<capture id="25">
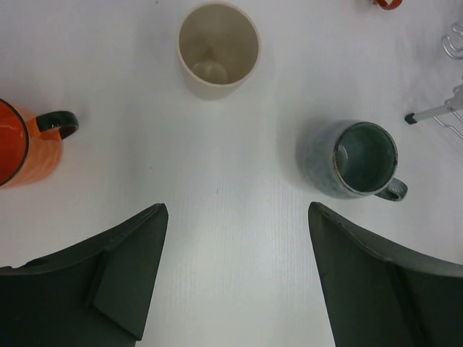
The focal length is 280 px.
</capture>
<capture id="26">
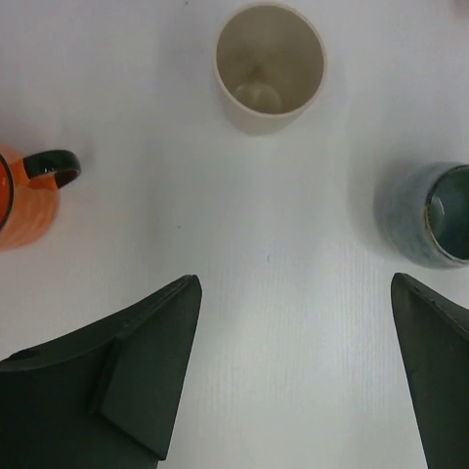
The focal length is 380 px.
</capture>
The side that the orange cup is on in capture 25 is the left.
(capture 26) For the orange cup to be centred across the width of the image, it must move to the right.
